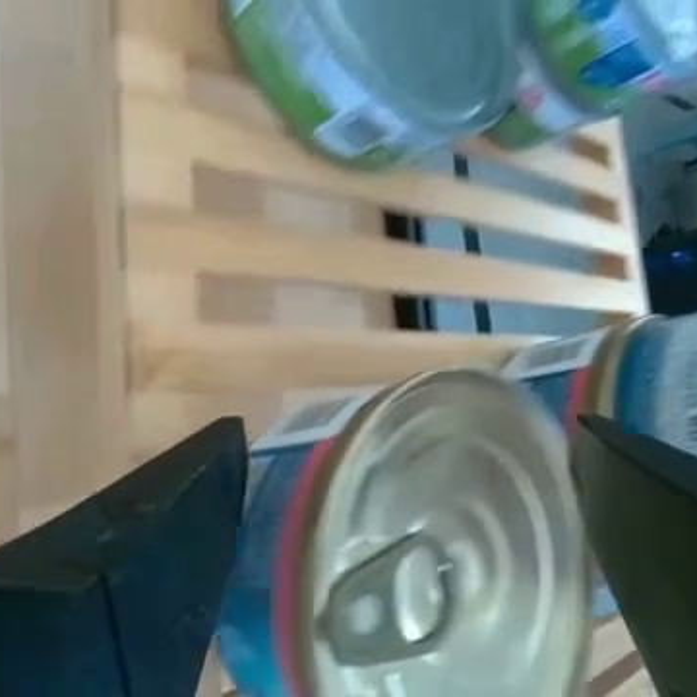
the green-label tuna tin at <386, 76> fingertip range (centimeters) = 9.9
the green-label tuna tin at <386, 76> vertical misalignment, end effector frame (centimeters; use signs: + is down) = -6.3
